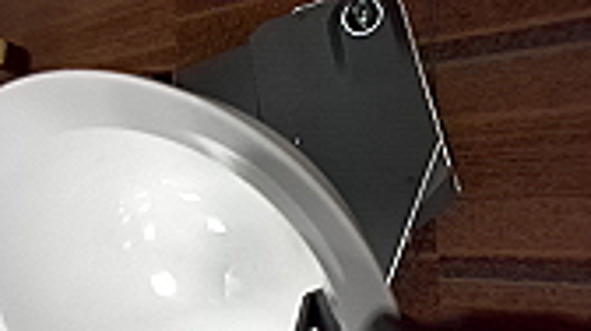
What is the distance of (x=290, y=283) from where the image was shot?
0.15 meters

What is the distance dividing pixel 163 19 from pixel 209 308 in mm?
923

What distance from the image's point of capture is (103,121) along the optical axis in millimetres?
137

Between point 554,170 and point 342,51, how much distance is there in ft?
1.49

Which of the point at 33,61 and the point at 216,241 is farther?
the point at 33,61

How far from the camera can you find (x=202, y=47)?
0.84m

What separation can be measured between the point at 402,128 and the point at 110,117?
0.34 metres

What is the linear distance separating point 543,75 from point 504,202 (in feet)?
0.79

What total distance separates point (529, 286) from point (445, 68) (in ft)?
1.44

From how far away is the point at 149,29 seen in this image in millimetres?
896

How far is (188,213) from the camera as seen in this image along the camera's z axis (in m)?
0.16

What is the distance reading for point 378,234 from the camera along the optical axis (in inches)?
15.40

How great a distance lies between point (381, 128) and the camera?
41.0 cm

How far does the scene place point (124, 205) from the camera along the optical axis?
155mm

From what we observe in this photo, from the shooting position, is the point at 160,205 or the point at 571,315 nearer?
the point at 160,205

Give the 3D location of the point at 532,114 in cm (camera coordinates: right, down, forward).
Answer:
(43.7, -9.4, 58.2)

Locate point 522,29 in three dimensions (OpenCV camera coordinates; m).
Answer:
(0.425, -0.253, 0.592)

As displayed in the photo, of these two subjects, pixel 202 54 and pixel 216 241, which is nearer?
pixel 216 241

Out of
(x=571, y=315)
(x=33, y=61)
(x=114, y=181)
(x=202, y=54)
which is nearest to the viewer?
(x=114, y=181)

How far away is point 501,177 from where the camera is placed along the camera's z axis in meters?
0.60

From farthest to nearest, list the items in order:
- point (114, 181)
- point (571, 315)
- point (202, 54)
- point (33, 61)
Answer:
1. point (33, 61)
2. point (202, 54)
3. point (571, 315)
4. point (114, 181)

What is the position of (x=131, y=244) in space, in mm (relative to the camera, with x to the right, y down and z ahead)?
(-81, 39, 158)

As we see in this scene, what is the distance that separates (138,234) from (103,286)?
3.2 centimetres
